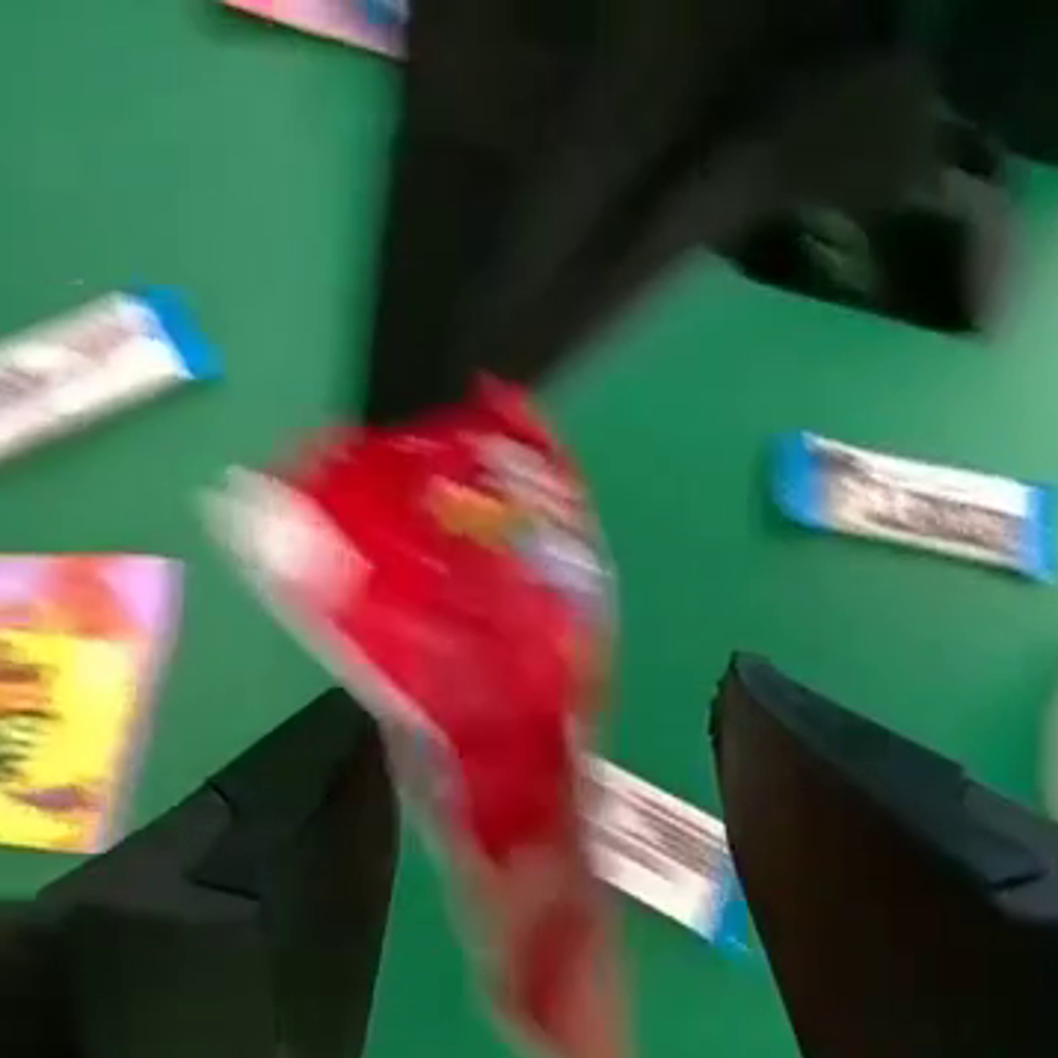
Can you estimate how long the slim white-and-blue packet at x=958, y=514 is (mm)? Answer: 99
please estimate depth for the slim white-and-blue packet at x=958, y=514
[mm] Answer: 309
